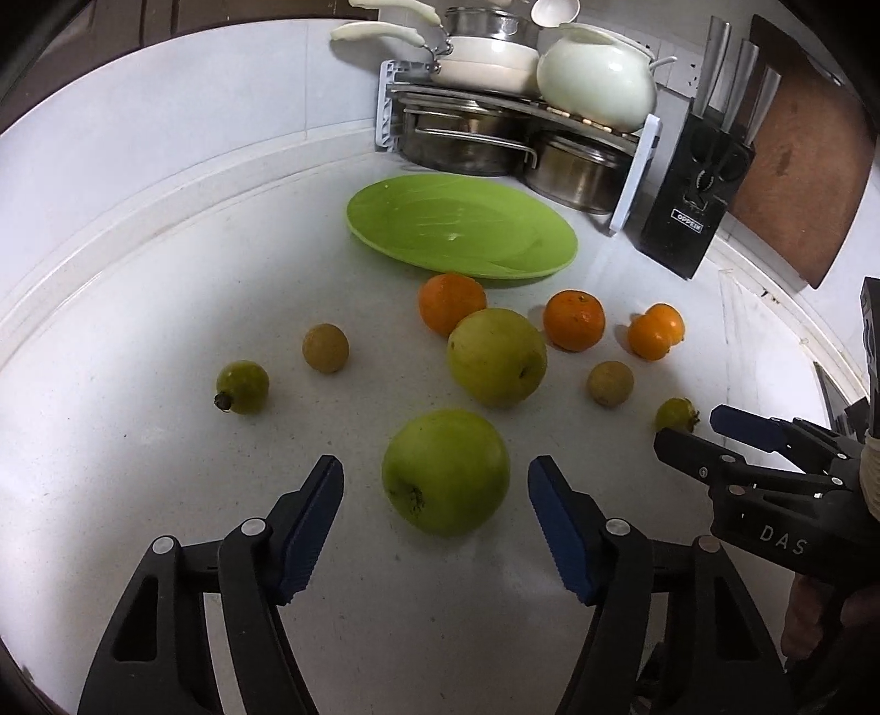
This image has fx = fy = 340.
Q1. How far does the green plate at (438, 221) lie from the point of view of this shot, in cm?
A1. approx. 30.4 cm

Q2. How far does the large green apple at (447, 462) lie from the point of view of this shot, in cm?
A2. approx. 11.0 cm

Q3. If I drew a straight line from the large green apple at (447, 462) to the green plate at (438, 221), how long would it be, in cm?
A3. approx. 26.1 cm

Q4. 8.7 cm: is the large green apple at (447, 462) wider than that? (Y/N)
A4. N

